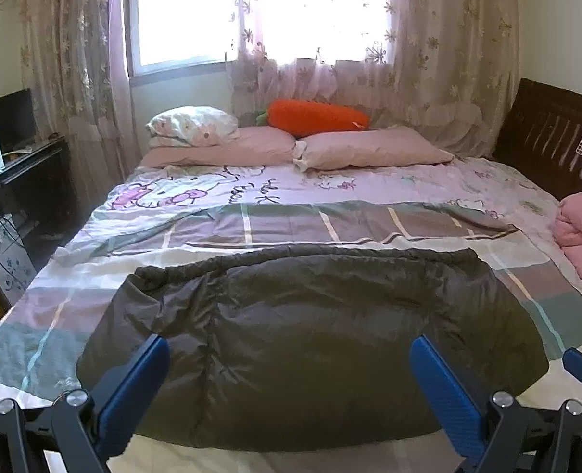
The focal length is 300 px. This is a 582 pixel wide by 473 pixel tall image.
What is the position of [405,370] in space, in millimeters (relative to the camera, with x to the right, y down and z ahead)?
(122, 140, 272)

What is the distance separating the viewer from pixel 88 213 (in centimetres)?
155.7

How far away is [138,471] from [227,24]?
1622 mm

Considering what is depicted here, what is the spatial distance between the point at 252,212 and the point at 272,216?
5.8cm

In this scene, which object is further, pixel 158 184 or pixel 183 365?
pixel 158 184

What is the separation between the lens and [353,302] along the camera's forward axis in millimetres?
328

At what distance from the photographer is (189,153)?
1142 mm

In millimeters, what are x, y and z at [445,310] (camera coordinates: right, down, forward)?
(199, 92, 334)

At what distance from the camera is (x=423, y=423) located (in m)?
0.256

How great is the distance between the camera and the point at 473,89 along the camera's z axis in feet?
4.217

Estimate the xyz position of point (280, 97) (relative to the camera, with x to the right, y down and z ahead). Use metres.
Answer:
(-0.050, -0.696, 1.372)

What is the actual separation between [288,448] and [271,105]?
1.403m

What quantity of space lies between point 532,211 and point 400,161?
0.598 meters

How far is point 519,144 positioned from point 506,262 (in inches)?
47.69

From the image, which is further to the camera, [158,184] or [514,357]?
[158,184]

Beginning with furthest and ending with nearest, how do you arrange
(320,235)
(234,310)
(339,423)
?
(320,235) → (234,310) → (339,423)

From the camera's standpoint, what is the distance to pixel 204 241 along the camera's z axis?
677 millimetres

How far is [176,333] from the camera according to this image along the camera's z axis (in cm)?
31.0

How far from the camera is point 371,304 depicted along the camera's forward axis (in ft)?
1.083

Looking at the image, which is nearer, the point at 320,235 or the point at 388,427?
the point at 388,427

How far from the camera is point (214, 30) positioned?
48.31 inches

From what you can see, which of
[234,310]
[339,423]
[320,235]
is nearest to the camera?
[339,423]

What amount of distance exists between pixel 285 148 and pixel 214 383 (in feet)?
3.517
